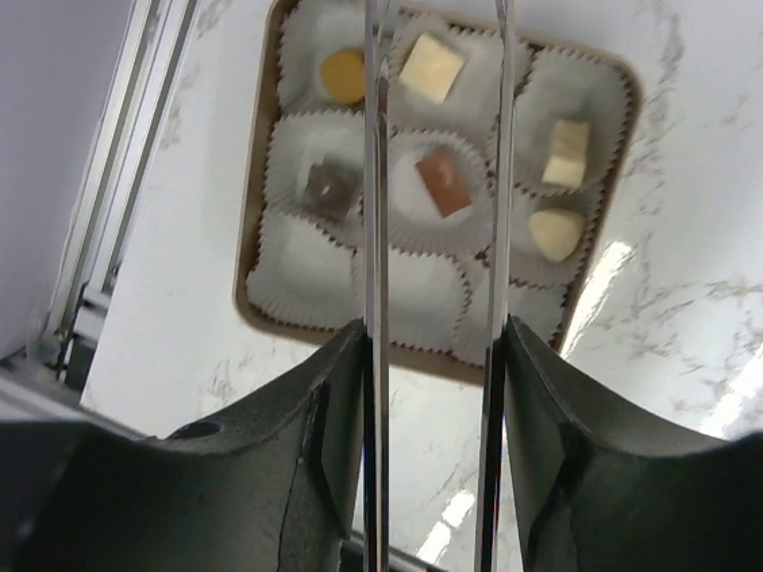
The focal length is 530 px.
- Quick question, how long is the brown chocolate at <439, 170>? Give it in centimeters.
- 3.5 cm
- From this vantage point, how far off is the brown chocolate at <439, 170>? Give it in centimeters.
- 30.0 cm
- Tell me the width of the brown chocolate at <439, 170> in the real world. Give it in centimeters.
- 2.0 cm
